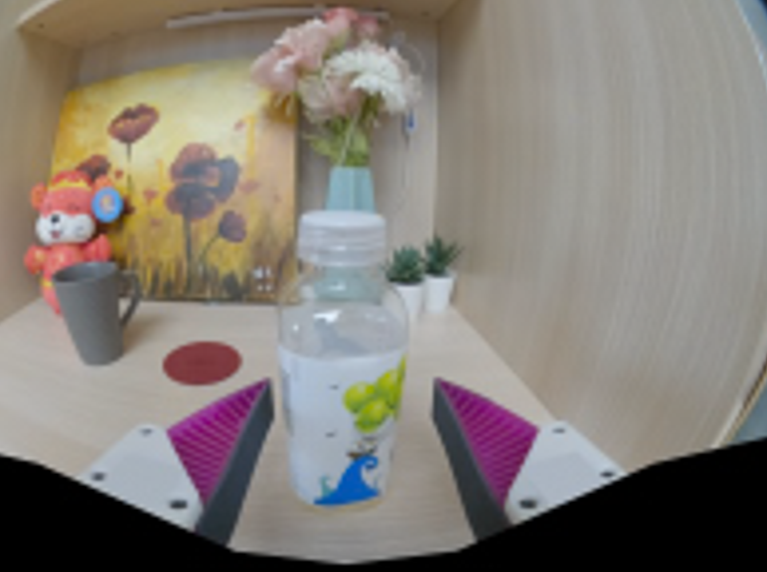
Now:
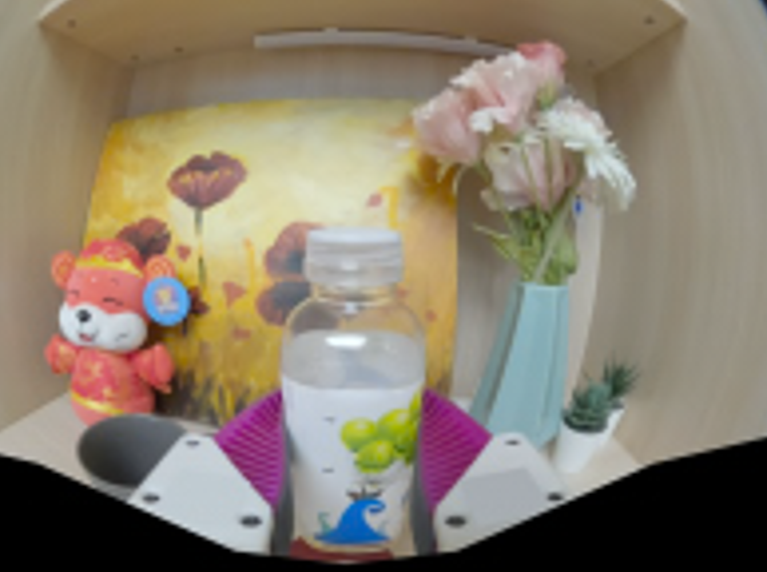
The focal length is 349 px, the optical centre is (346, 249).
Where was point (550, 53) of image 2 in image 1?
[342, 15]
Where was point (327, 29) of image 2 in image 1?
[216, 12]
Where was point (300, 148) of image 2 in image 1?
[193, 96]
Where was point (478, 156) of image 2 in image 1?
[294, 88]
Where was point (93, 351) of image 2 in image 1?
[60, 245]
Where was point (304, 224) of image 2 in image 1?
[194, 144]
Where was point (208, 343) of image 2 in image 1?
[135, 234]
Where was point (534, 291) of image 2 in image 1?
[337, 172]
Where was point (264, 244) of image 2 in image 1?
[169, 160]
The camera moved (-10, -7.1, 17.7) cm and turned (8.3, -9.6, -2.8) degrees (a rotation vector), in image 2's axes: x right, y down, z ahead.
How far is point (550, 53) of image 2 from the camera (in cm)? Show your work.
Same point in image 1: (342, 15)
Lens distortion: too large to triangulate
Depth ≈ 21.8 cm
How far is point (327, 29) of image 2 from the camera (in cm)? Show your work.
Same point in image 1: (216, 12)
Lens distortion: too large to triangulate
Depth ≈ 38.2 cm
